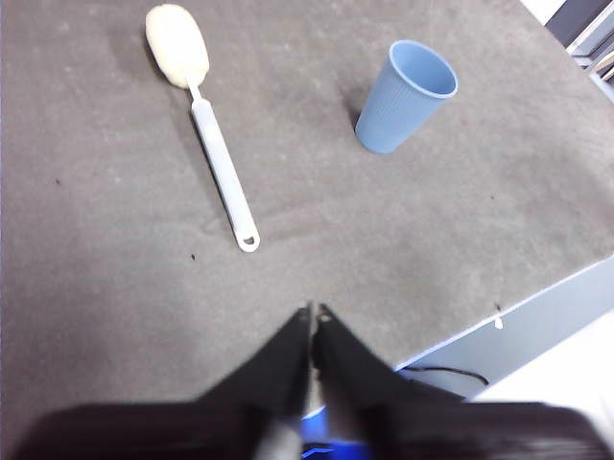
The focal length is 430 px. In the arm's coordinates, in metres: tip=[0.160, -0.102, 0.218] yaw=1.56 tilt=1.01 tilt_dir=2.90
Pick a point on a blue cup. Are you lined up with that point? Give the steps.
Blue cup: pixel (406, 90)
Going straight down, the gripper lands at: (206, 442)
Error right in the picture: about 0.142 m
Error up in the picture: about 0.315 m
Picture right, in the arm's axes = (cos(yaw), sin(yaw)) = (cos(1.56), sin(1.56)) = (0.011, 1.000)
Picture up, in the arm's axes = (-sin(yaw), cos(yaw)) = (-1.000, 0.011)
Move = error right * picture right + error up * picture up = 0.142 * (0.011, 1.000) + 0.315 * (-1.000, 0.011) = (-0.313, 0.145) m
Goal = tip + move = (0.160, -0.102) + (-0.313, 0.145) = (-0.153, 0.043) m
Distance to move = sqrt((-0.313)^2 + 0.145^2) = 0.345 m
Lined up (within 0.02 m)? 0.345 >= 0.02, so no
